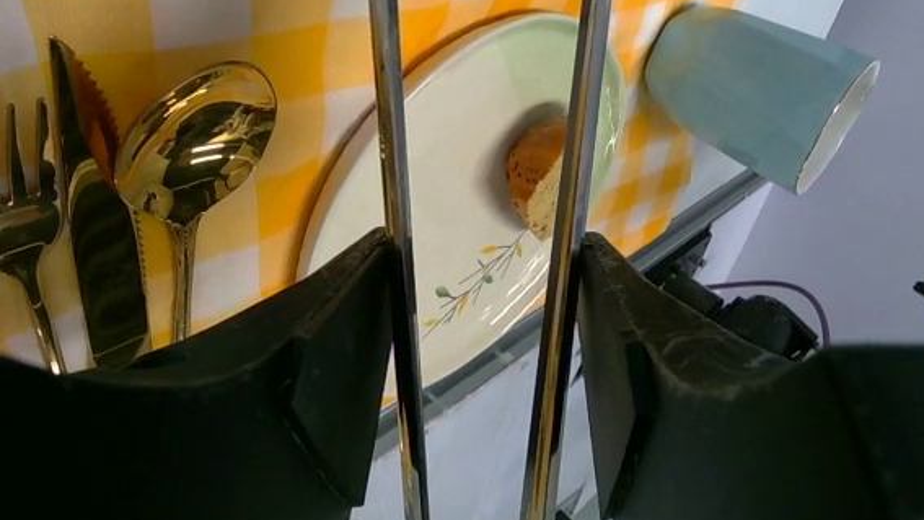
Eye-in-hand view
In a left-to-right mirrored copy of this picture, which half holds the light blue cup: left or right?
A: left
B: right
A
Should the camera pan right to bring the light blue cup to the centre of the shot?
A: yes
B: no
A
